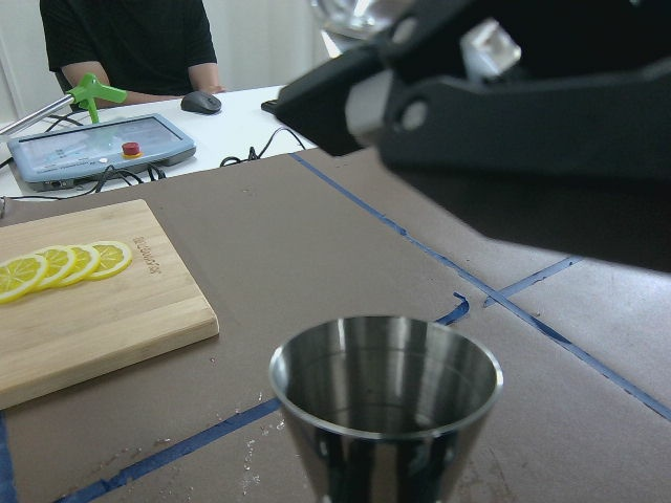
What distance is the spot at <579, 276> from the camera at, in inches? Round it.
Around 19 in.
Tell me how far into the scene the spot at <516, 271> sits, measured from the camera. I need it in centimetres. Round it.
The depth is 49 cm.
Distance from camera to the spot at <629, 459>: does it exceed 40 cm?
no
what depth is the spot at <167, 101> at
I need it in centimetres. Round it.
It's roughly 127 cm from the lens.
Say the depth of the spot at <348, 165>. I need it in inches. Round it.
Looks like 28 in.
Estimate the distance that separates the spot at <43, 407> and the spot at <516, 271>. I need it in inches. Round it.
17 in
